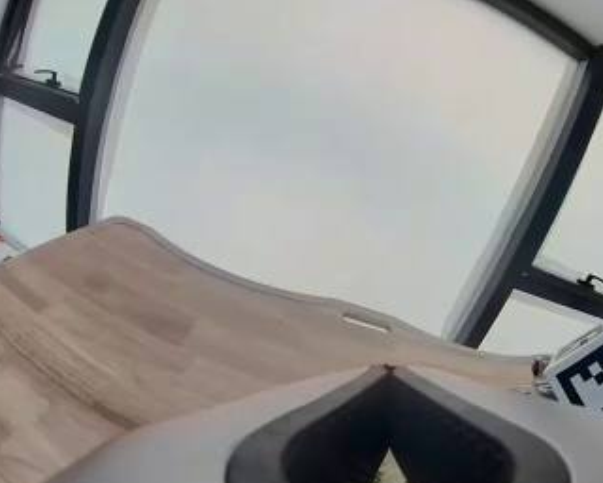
From the camera's viewpoint, the closer of the surface at (556,127) and the surface at (566,329) is the surface at (556,127).
From the surface at (517,14) to the surface at (570,280) it is one hundred six centimetres.
The real-world distance between the surface at (268,300) and the surface at (556,127) is approximately one hundred seven centimetres.
The estimated depth of the surface at (517,14) from the camera is fifty-nine centimetres.
A straight line from the surface at (458,93) to the surface at (592,78) would be fifty centimetres long.
The range from the camera to the surface at (570,280) is eighty-two centimetres.
The depth of the surface at (268,300) is sixty-two centimetres.
